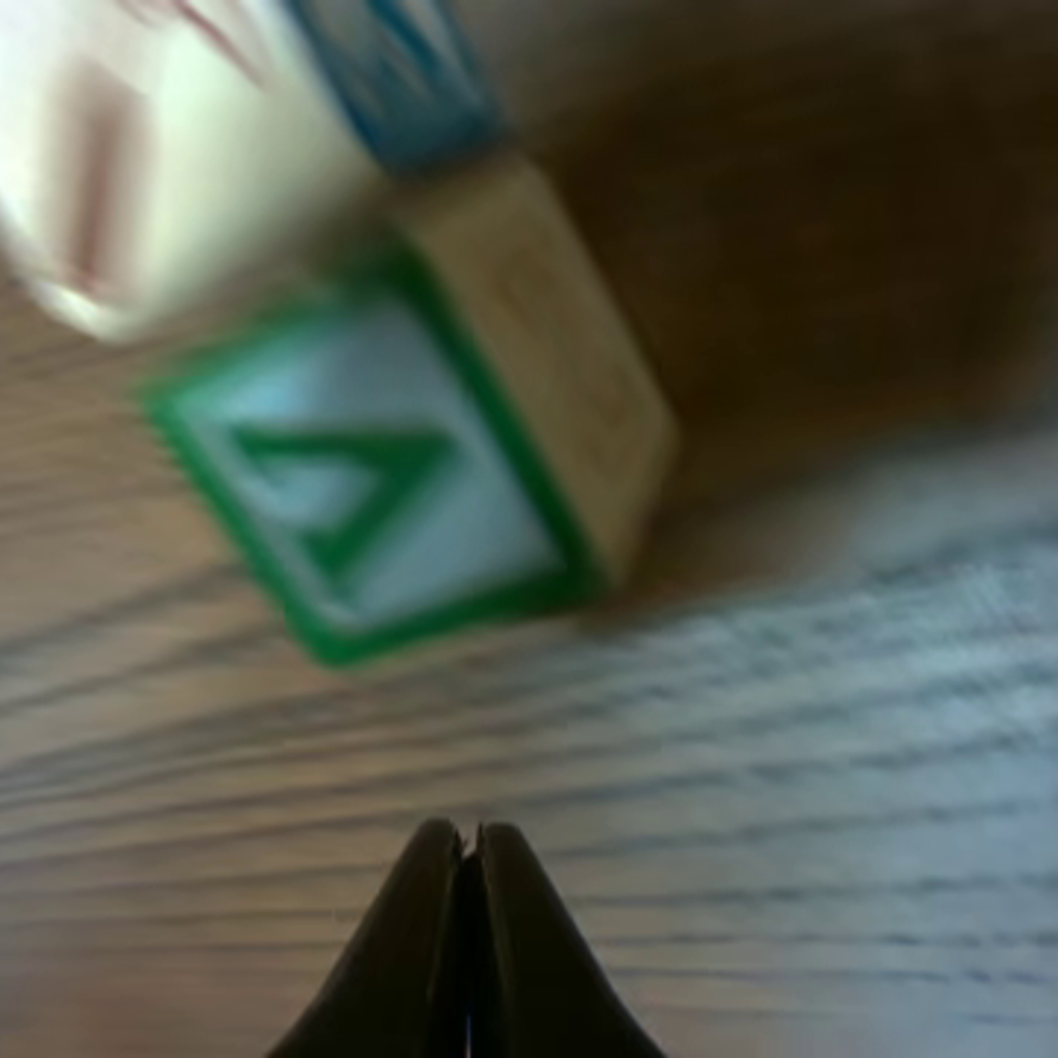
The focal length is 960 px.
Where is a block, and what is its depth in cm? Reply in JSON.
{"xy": [418, 430], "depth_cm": 7.0}
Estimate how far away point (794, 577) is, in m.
0.099
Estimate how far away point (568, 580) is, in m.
0.073
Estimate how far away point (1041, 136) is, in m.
0.075
